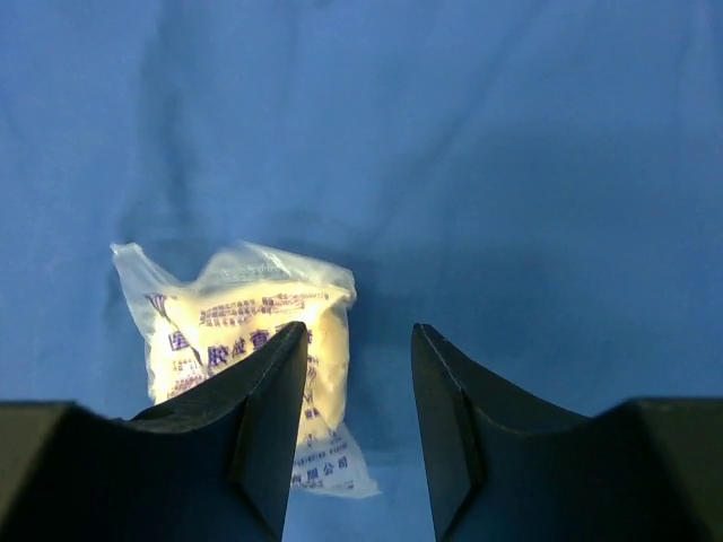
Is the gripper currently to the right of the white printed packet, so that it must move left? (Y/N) Y
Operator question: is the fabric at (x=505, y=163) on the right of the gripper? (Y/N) Y
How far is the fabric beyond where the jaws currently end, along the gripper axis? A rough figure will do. about 60 mm
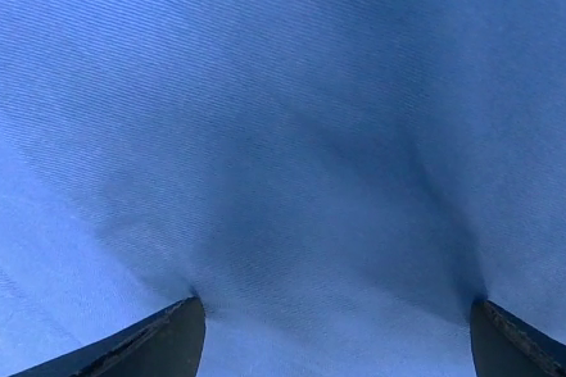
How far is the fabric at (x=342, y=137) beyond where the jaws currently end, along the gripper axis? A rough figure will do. about 17 mm
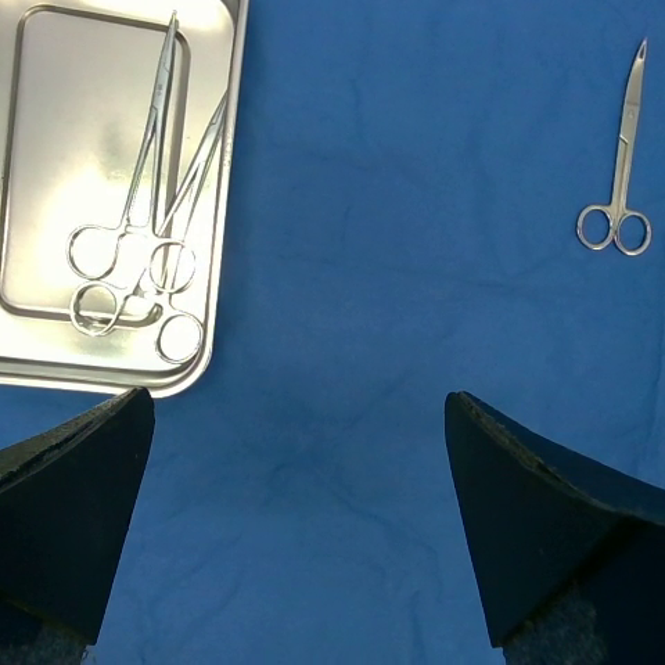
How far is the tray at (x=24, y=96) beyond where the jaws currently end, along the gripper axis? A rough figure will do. about 210 mm
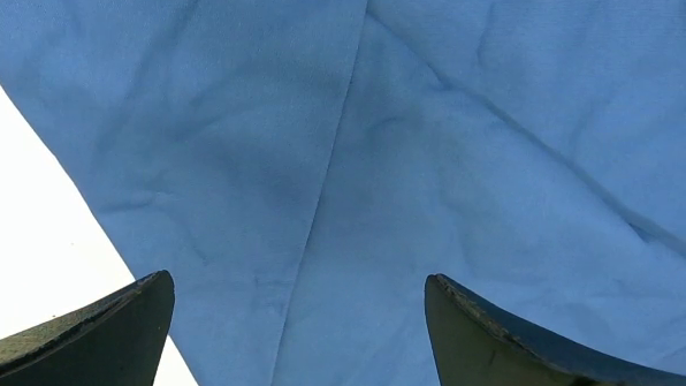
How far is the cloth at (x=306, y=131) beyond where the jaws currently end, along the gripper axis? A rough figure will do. about 103 mm
